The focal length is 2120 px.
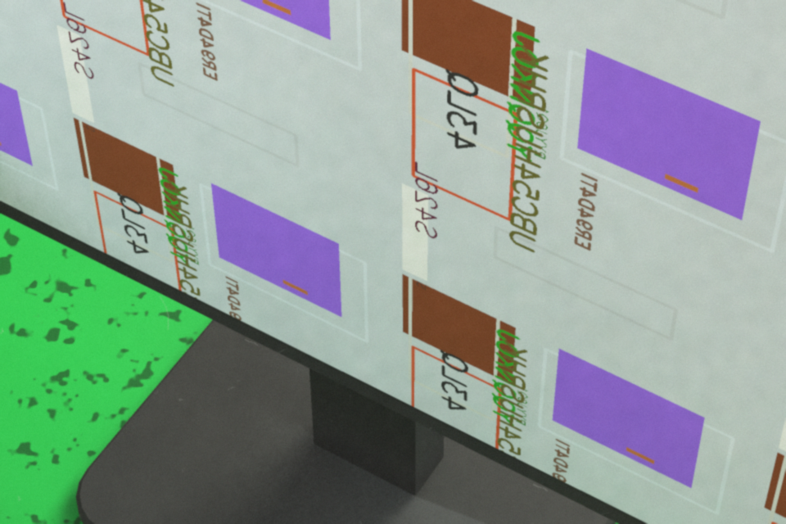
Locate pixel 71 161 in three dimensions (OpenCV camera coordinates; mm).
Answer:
(-137, -43, 904)

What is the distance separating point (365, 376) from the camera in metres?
0.893

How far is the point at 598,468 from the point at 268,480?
187mm

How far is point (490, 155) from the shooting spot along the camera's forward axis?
742 mm

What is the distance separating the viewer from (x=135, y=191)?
35.11 inches

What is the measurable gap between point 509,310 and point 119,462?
0.254 m

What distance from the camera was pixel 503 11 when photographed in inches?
27.03

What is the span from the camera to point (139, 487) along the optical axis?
0.966m

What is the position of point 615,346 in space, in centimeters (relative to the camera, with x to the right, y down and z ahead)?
(8.2, 3.1, 78.0)

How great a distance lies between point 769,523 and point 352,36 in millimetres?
247

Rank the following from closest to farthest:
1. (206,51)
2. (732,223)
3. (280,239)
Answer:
(732,223) < (206,51) < (280,239)

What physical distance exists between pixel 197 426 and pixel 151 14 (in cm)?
25.6

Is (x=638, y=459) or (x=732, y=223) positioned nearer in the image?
(x=732, y=223)

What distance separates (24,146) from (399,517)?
235 millimetres

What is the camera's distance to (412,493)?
96.2cm

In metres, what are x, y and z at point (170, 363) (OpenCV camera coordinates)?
(-0.107, 0.049, 1.023)

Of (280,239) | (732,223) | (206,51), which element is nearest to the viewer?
(732,223)

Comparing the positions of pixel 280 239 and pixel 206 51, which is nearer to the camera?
pixel 206 51

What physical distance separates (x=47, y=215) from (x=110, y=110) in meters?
0.106

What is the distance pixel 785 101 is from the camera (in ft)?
2.114

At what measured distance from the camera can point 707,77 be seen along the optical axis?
656mm

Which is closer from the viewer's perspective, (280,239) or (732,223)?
(732,223)

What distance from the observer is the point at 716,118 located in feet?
2.186
